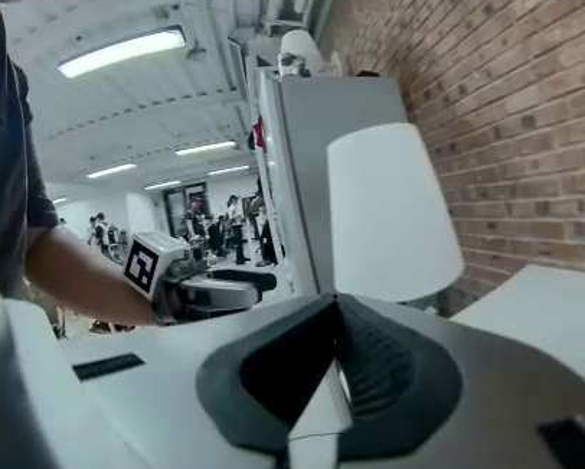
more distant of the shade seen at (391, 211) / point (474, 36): point (474, 36)
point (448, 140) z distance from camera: 0.610 m
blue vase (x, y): not in frame
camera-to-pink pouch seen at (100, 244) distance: no pink pouch in view
